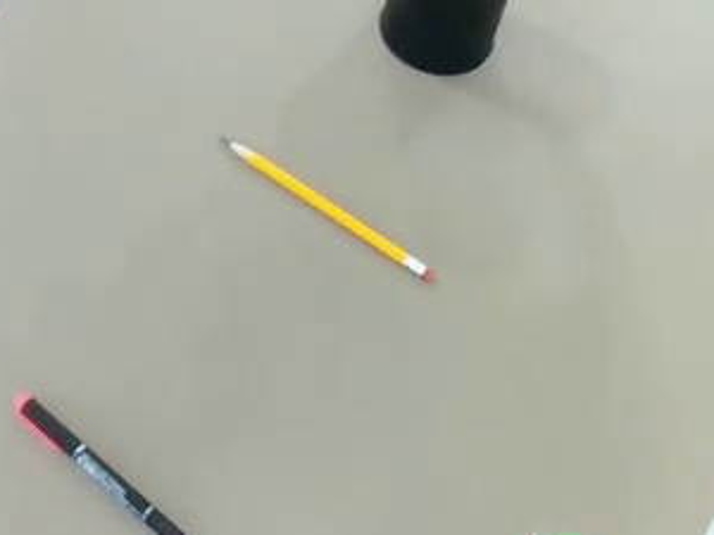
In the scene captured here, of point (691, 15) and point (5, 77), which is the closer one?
point (5, 77)

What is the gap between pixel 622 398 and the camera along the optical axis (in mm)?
513

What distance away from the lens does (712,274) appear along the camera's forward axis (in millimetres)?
554

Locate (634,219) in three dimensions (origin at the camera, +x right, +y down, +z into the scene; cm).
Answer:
(18.7, -3.4, 56.2)

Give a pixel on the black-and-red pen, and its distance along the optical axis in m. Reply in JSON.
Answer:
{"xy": [108, 481], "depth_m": 0.449}

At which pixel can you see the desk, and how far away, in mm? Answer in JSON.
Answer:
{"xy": [634, 298], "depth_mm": 540}

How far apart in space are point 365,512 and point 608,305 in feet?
0.666

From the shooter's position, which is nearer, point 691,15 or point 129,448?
point 129,448

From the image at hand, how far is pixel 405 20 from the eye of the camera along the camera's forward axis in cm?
55.9

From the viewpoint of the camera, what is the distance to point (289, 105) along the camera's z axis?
22.30 inches

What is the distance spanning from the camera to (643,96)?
0.604 m

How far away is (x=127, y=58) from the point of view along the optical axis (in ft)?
1.868

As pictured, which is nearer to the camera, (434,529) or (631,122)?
(434,529)

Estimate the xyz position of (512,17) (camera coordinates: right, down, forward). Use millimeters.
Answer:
(117, -185, 617)

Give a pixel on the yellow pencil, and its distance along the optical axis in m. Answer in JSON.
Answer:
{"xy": [329, 208], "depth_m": 0.536}

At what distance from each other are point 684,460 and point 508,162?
22.3cm

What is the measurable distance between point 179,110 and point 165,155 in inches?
1.40

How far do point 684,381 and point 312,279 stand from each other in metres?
0.244

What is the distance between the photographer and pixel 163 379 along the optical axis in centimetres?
48.7

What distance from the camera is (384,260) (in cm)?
53.0
